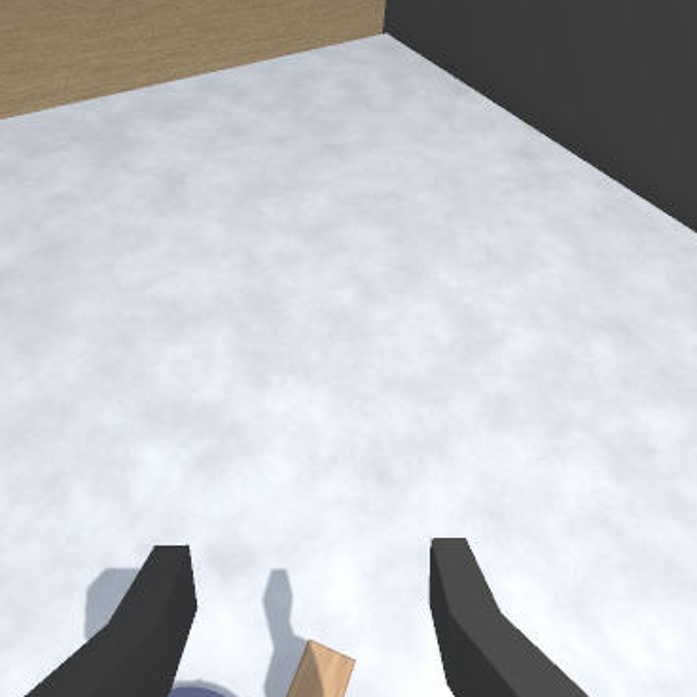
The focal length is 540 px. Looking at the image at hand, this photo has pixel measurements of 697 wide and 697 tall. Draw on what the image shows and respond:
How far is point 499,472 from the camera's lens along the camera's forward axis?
0.472 metres

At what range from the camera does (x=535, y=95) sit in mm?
826

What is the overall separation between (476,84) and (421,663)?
0.869 metres

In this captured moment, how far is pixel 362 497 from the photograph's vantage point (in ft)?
1.476

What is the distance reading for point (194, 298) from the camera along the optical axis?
22.86 inches

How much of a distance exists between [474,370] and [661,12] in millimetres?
489

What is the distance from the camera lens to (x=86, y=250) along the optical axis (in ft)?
2.025

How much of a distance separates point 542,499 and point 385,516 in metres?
0.136

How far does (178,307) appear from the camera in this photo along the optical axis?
0.571m

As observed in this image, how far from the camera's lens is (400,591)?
0.404m

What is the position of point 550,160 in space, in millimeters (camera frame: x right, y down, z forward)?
(296, -275, 796)

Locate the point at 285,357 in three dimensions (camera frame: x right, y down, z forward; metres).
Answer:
(-0.063, 0.009, 0.538)

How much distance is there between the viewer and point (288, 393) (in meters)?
0.511

